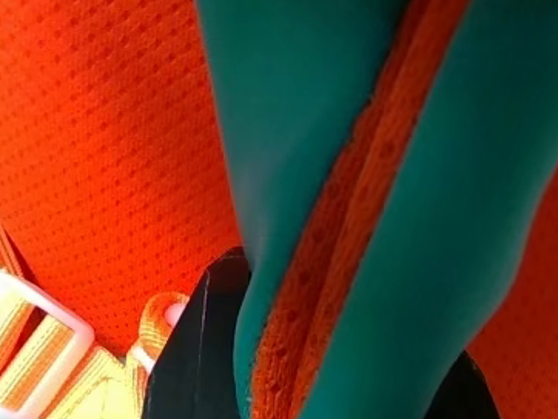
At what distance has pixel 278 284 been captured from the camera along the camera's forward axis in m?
0.072

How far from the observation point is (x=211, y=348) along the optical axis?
8.8cm

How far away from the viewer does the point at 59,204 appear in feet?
0.403

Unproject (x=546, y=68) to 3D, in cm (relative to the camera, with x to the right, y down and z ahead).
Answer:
(2.3, -1.2, 5.3)

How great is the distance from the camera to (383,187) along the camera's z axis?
0.061 meters

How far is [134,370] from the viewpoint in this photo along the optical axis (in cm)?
12.7

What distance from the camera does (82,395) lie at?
0.133 meters

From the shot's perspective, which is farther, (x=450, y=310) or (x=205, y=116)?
(x=205, y=116)

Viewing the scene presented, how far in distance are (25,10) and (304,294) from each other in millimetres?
75

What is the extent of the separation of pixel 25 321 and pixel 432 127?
104 millimetres

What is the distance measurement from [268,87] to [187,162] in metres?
0.050

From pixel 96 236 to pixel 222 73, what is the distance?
0.217 ft

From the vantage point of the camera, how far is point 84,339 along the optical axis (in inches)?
5.32

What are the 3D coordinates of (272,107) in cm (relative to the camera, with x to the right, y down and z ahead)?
(-0.1, -1.1, 6.7)

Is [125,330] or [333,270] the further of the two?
[125,330]

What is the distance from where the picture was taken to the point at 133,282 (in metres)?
0.128

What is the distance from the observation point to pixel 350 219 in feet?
0.210

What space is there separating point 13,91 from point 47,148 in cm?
1.2

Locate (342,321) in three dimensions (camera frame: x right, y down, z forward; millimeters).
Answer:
(7, 12, 67)

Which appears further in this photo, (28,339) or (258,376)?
(28,339)
